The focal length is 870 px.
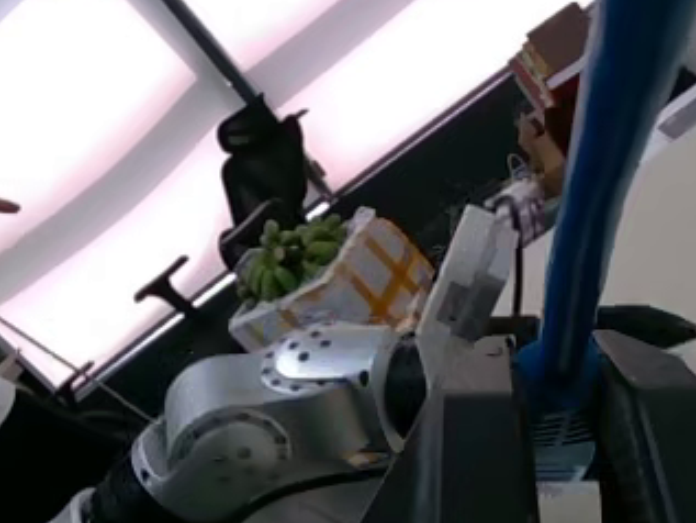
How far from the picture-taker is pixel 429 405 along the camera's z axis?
77 millimetres

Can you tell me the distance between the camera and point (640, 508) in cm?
6.7

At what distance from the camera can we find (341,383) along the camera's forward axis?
371 millimetres

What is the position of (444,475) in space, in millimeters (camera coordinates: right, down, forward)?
(8, 17, 68)

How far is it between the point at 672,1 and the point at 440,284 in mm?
291

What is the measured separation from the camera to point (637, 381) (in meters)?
0.08

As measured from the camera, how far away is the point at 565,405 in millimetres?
90

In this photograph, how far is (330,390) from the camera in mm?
371

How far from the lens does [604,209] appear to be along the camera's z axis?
0.227 ft

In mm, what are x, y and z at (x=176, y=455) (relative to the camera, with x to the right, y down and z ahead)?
(-74, 85, 387)

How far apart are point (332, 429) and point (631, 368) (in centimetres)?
30.6

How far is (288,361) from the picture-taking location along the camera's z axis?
15.45 inches

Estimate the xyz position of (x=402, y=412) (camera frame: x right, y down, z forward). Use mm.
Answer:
(24, 65, 370)

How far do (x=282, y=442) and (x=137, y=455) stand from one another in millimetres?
76

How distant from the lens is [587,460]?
0.09m

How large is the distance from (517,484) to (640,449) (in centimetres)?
1.2

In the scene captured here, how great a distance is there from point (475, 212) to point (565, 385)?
27.2 cm
